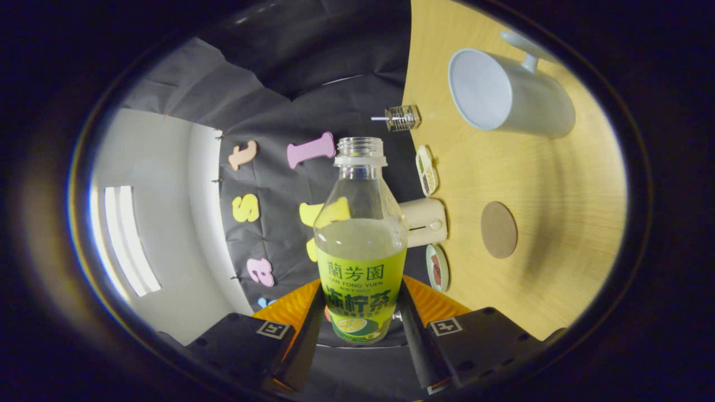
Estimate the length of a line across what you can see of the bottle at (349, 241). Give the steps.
Real span ≈ 5.3 cm
Opposite edges: (316, 246), (407, 234)
Span in the image = √((407 − 316)² + (246 − 234)²) = 92 px
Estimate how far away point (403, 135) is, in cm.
79.4
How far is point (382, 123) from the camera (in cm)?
81.1
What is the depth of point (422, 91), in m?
0.471
